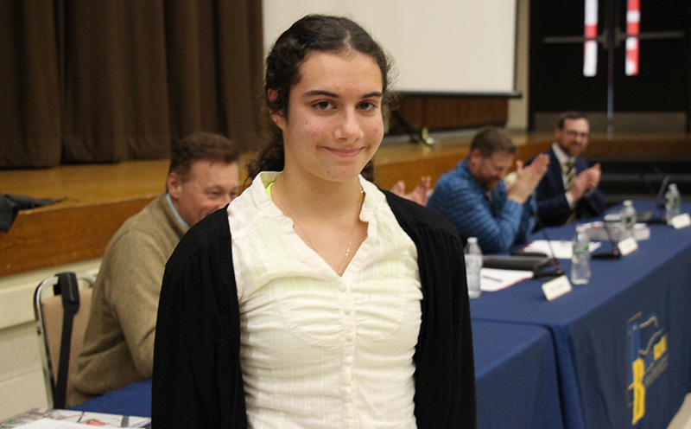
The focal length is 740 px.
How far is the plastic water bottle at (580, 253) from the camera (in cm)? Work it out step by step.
Edges: (580, 228), (580, 285)
Actual size ≈ 19.9 cm
Apparent size = 285 - 228 = 57 px
Depth = focal length · actual size / apparent size = 740 · 19.9 / 57 = 258.4 cm
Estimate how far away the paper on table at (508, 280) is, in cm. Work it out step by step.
Edges: (480, 273), (532, 277)
Actual size ≈ 18.6 cm
Apparent size = √((532 - 480)² + (277 - 273)²) = 52 px
Depth = focal length · actual size / apparent size = 740 · 18.6 / 52 = 264.7 cm
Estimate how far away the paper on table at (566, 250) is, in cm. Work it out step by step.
Edges: (522, 248), (595, 250)
Actual size ≈ 31.5 cm
Apparent size = √((595 - 522)² + (250 - 248)²) = 73 px
Depth = focal length · actual size / apparent size = 740 · 31.5 / 73 = 319.3 cm
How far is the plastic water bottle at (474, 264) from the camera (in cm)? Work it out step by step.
Edges: (473, 236), (473, 299)
Actual size ≈ 20.1 cm
Apparent size = 299 - 236 = 63 px
Depth = focal length · actual size / apparent size = 740 · 20.1 / 63 = 236.1 cm
